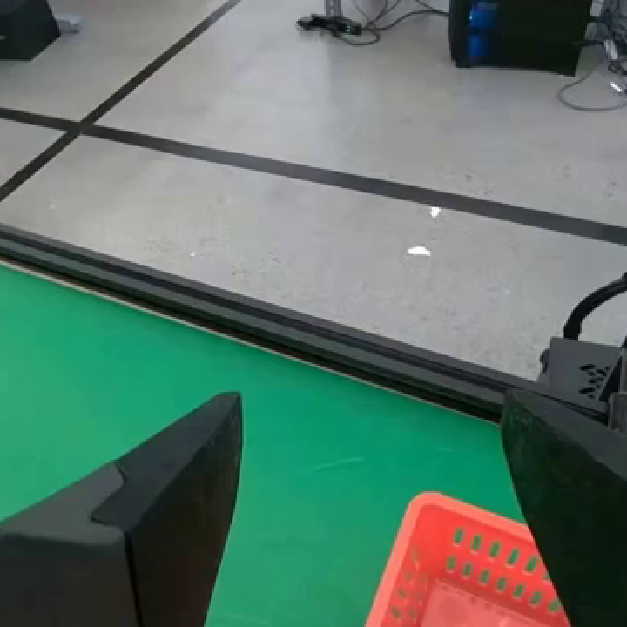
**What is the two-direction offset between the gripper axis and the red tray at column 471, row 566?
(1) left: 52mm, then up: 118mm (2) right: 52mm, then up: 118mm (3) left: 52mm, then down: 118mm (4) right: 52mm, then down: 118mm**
4

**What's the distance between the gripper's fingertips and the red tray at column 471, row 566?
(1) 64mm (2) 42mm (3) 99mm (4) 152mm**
4

